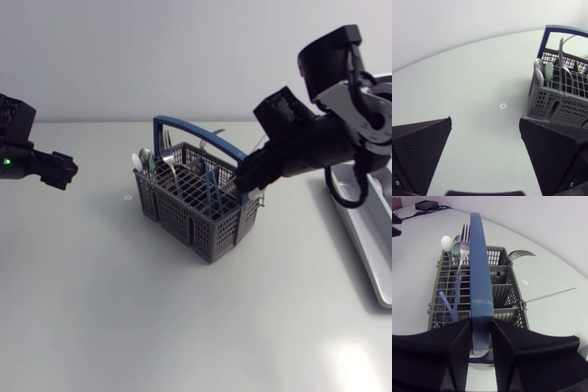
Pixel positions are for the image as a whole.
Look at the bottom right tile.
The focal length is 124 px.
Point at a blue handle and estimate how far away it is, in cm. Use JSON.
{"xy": [479, 277], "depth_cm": 10.8}
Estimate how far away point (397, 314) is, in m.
0.284
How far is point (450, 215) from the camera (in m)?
0.688
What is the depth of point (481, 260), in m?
0.121
